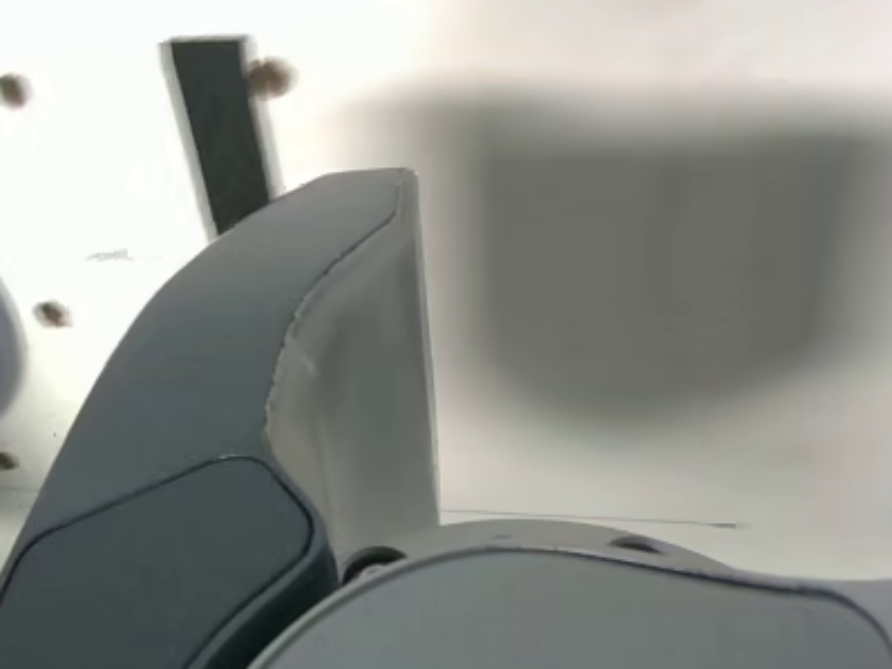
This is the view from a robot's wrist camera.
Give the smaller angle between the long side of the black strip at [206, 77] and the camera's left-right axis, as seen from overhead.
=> 87 degrees.
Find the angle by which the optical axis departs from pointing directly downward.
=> 39 degrees.
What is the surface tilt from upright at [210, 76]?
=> 90 degrees.
